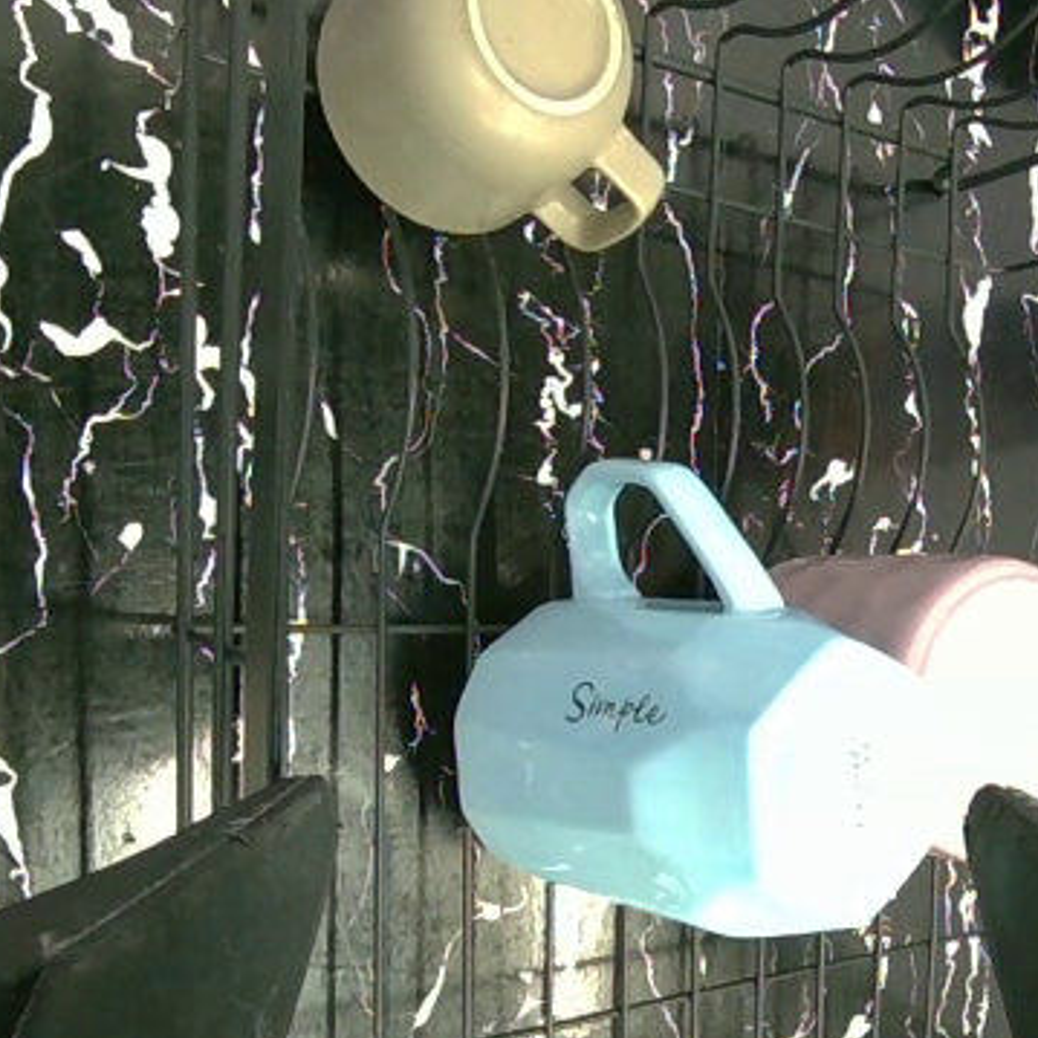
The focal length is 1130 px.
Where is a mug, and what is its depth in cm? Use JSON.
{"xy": [472, 65], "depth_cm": 24.0}
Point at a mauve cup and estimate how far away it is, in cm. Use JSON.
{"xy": [993, 628], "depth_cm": 29.6}
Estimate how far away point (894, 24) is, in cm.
41.1
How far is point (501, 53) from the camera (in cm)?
24.1
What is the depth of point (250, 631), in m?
0.29
